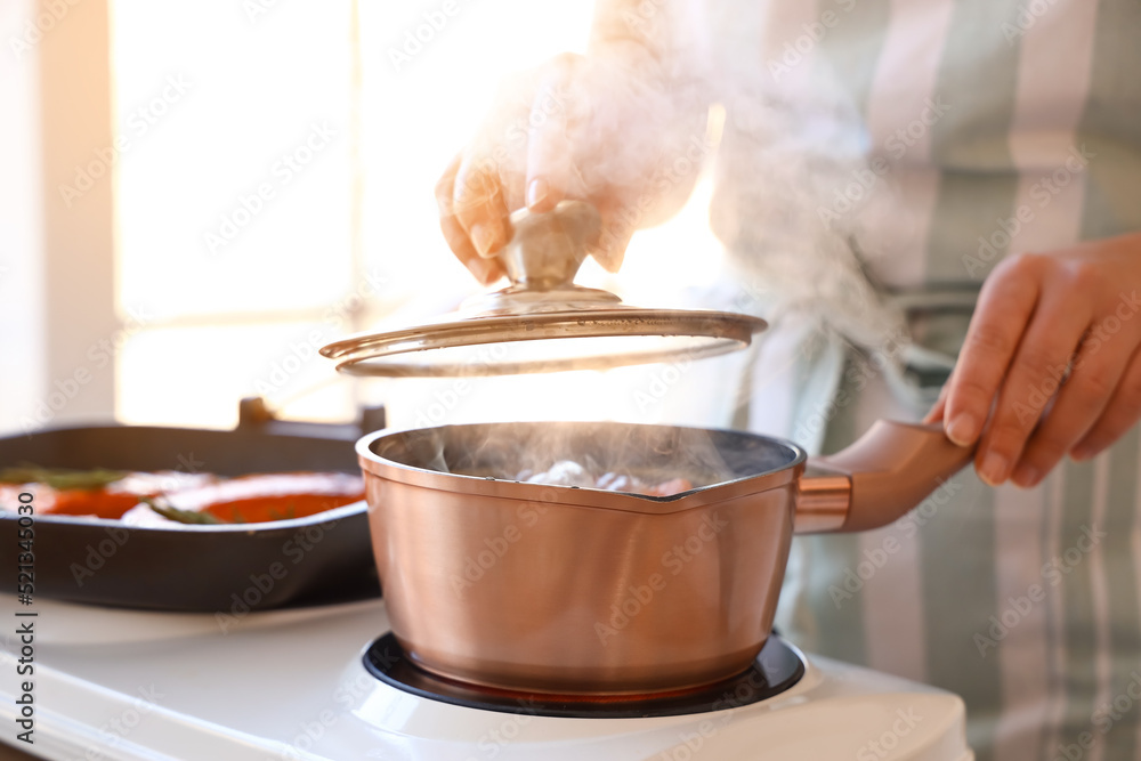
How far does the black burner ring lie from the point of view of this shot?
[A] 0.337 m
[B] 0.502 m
B
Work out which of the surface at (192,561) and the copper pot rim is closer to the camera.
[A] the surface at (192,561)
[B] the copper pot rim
B
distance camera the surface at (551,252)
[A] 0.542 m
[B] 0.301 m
A
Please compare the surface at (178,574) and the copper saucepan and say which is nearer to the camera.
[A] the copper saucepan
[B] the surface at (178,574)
A
